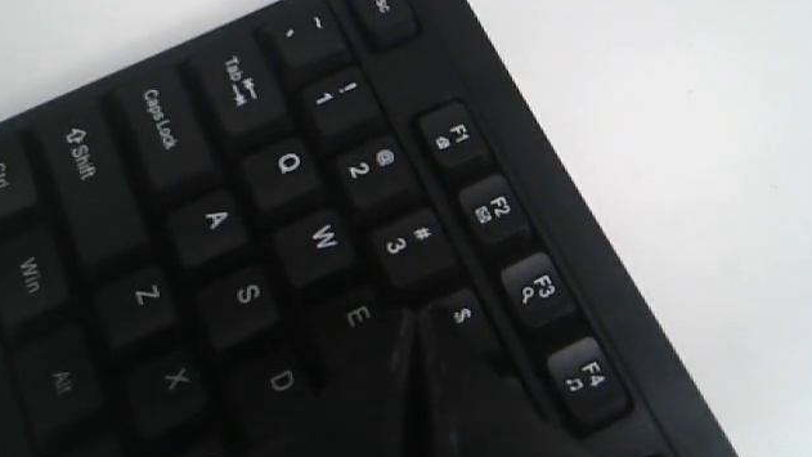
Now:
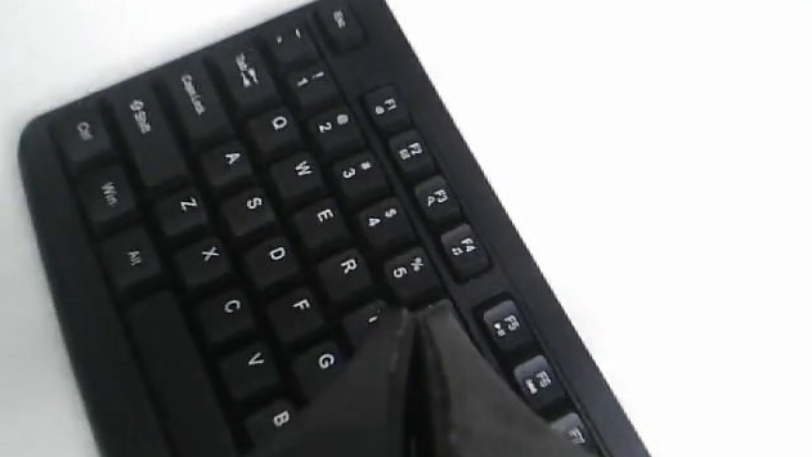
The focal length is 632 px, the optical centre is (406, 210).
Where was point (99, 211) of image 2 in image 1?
[14, 307]
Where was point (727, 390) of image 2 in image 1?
out of view
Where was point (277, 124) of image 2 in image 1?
[285, 164]
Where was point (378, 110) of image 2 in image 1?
[442, 142]
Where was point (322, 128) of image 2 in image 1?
[354, 171]
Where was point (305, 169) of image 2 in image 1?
[328, 237]
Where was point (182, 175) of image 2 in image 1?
[139, 246]
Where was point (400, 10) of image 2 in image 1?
out of view
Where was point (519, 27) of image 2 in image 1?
[647, 7]
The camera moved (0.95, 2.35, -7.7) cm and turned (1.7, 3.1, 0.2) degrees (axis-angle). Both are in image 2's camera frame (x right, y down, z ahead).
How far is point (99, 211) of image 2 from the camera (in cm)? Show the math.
Match in image 1: (14, 307)
Lens distortion: small
With the camera's turn undone = (14, 307) rotated by (-1.7, -3.1, -0.2) degrees = (-37, 332)
Disparity in x = -37 − 99 = -136 px
Pixels from centre = -37 − 406 = -443 px
Depth = (focal length × move right − pixels from centre × move ahead) ÷ disparity = (632 × 0.95 − (-443) × (-7.7)) ÷ (-136) = (600.4 − 3411.1) ÷ (-136) = -2810.7 ÷ (-136) = 20.7 cm
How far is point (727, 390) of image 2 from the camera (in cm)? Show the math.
Match in image 1: out of view, so can't triangulate
Estimated depth ≈ 21.6 cm
